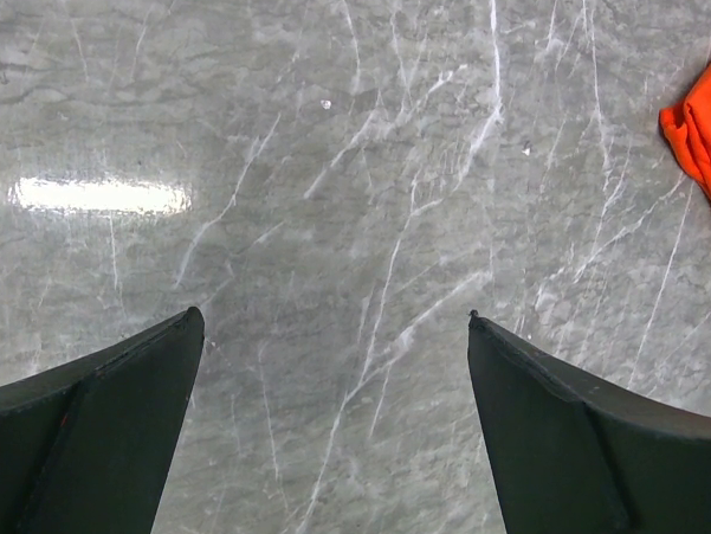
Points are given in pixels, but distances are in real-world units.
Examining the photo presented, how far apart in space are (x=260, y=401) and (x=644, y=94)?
44.1 cm

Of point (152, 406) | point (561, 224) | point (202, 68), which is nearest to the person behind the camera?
point (152, 406)

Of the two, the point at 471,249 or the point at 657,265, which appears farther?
the point at 657,265

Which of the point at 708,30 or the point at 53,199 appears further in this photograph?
the point at 708,30

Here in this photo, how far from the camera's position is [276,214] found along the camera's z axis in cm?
31.3

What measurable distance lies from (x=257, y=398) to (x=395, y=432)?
11.4cm

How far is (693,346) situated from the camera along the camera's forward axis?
486mm

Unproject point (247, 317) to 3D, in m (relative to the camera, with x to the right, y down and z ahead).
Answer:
(-0.072, 0.034, 0.310)

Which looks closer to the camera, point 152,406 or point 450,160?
point 152,406

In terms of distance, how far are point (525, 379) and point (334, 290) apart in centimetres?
23.9

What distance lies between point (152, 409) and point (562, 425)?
3.63 inches

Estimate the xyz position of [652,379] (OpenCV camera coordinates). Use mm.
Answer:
(300, 114, 465)

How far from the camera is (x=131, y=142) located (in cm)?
27.8

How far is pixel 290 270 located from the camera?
1.047 ft

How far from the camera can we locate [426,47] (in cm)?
34.8

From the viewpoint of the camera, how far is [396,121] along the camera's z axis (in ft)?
1.123

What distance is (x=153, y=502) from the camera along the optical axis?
4.53 inches

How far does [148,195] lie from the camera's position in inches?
11.13

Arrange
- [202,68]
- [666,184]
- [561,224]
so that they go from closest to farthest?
[202,68], [561,224], [666,184]

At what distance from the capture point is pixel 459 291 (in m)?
0.372

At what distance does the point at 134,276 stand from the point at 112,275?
1.2cm

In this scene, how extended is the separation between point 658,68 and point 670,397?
0.329 m

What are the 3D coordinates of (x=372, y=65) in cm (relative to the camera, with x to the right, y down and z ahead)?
(1.2, -14.5, 33.2)
